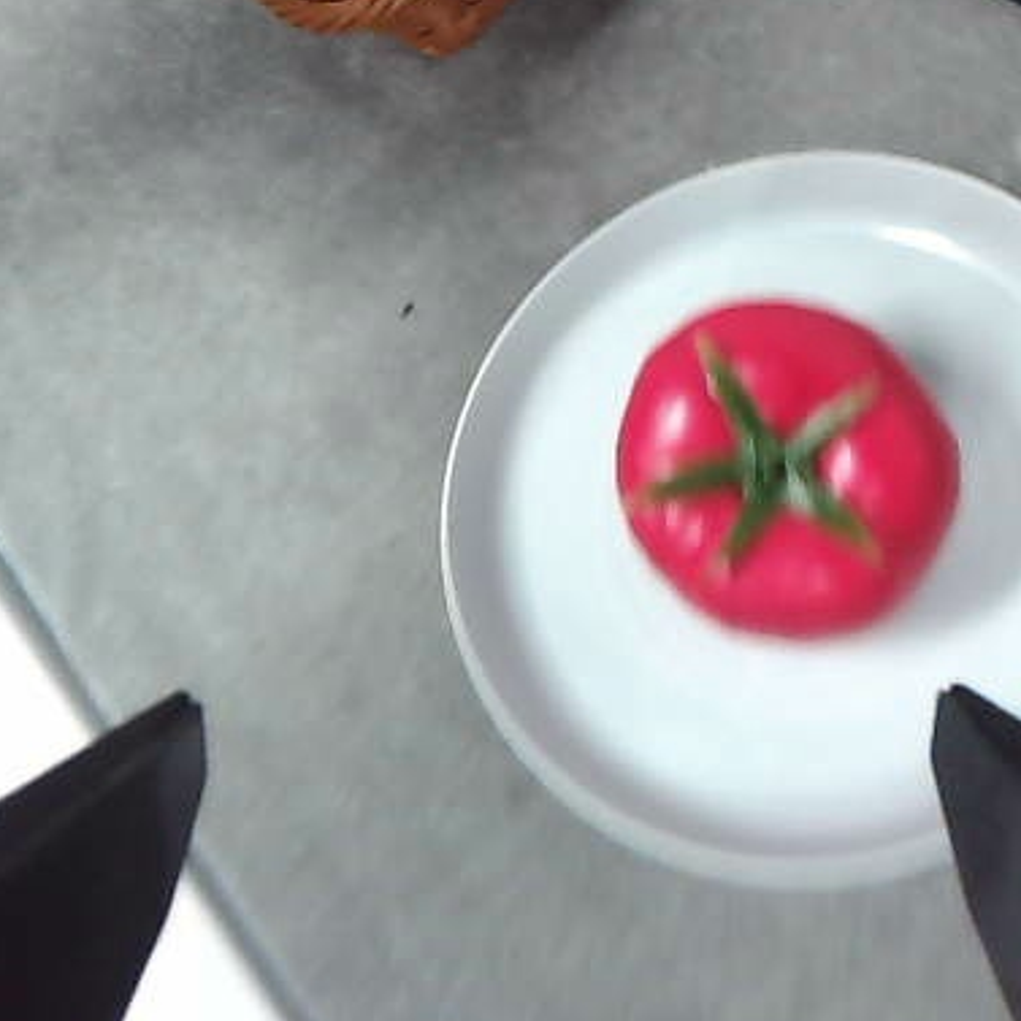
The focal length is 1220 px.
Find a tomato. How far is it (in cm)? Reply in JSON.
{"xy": [792, 478], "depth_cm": 26.2}
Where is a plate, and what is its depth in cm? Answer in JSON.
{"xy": [759, 762], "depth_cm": 30.0}
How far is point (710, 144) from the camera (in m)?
0.37
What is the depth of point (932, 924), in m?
0.28
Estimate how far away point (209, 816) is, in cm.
35.1
